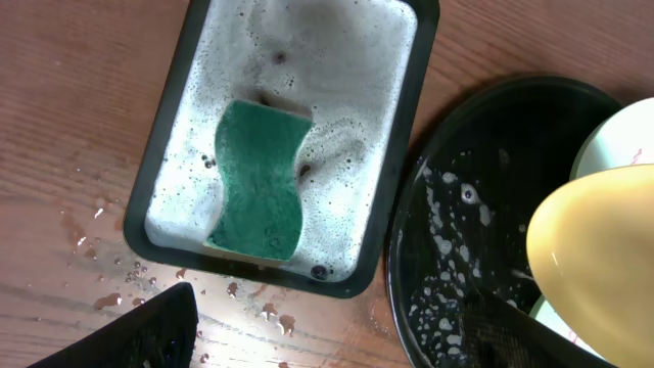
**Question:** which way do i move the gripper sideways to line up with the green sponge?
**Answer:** left

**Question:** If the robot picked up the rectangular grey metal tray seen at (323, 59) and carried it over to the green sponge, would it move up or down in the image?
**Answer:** down

